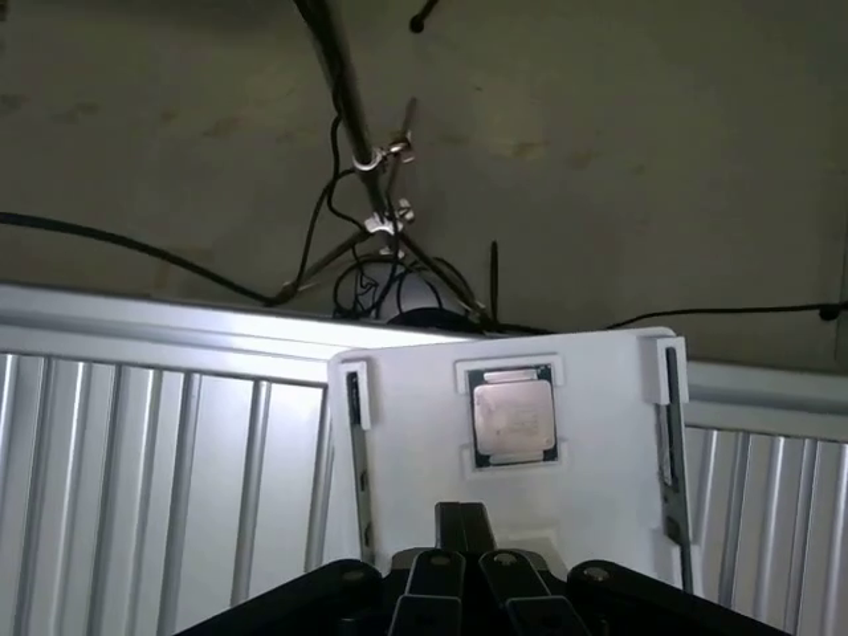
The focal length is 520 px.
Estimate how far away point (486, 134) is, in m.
1.176
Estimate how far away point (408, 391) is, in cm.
29.0
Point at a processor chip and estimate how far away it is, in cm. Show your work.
Pixel: (510, 398)
Opposite edges: (509, 368), (517, 463)
Size in pixels = sqrt((517 - 509)^2 + (463 - 368)^2) = 95 px
Real size: about 5.1 cm
Distance from the camera = focal length * real size / size in pixels = 520 * 5.1 / 95 = 27.9 cm
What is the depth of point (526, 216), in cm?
116.9
